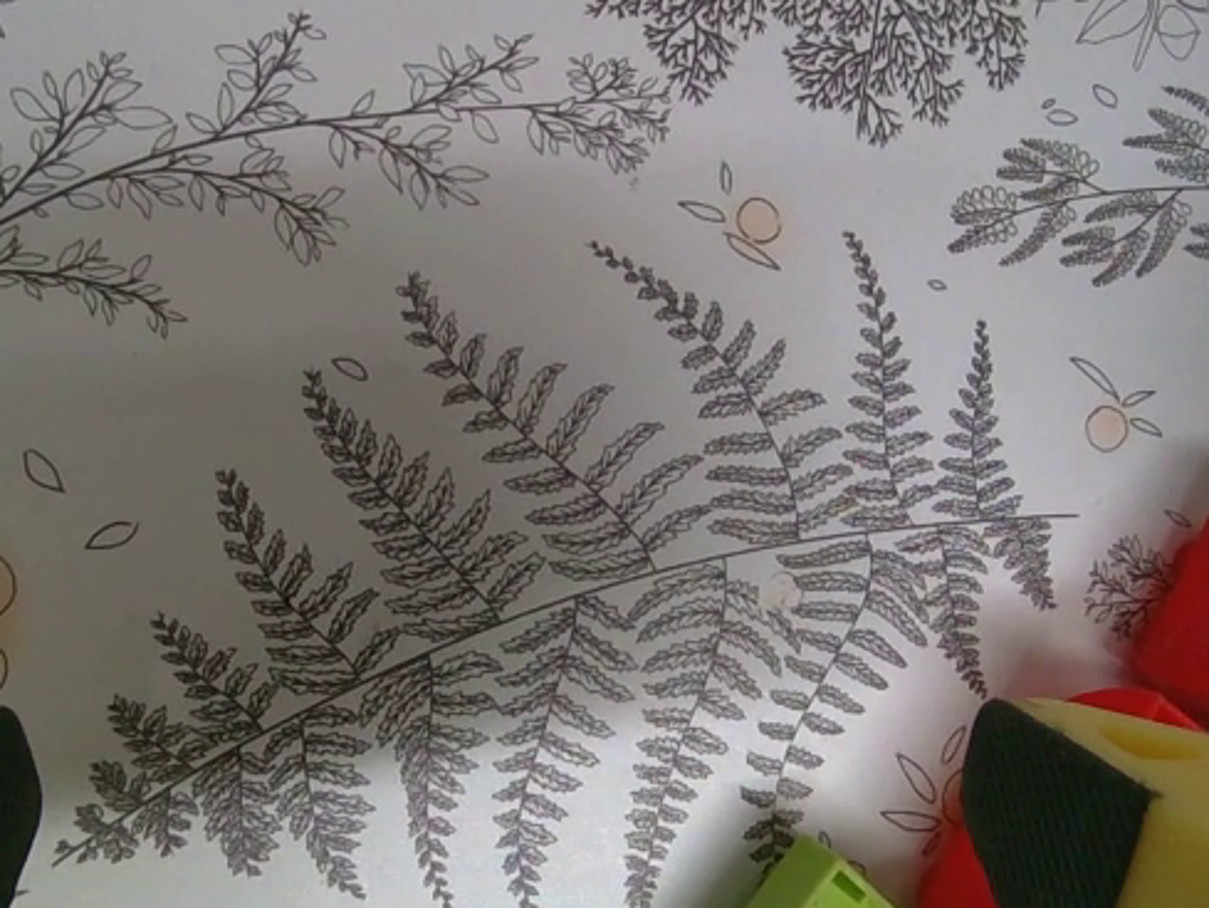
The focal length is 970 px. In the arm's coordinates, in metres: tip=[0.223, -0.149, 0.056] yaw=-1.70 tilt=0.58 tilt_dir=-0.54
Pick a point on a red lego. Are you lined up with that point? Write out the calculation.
Red lego: pixel (1197, 649)
Spot straight below the gripper: (416, 662)
Gap right in the image ≈ 0.125 m
Gap up in the image ≈ -0.004 m
Image right, in the arm's axes = (cos(yaw), sin(yaw)) = (cos(-1.70), sin(-1.70)) = (-0.129, -0.992)
Image up, in the arm's axes = (-sin(yaw), cos(yaw)) = (0.992, -0.129)
Move = gap right × image right + gap up × image up = 0.125 × (-0.129, -0.992) + (-0.004) × (0.992, -0.129) = (-0.020, -0.123) m
Target = tip + move = (0.223, -0.149) + (-0.020, -0.123) = (0.203, -0.272) m
Distance to move = √((-0.020)² + (-0.123)²) = 0.125 m
Lined up (within 0.02 m)? 0.125 ≥ 0.02, so no
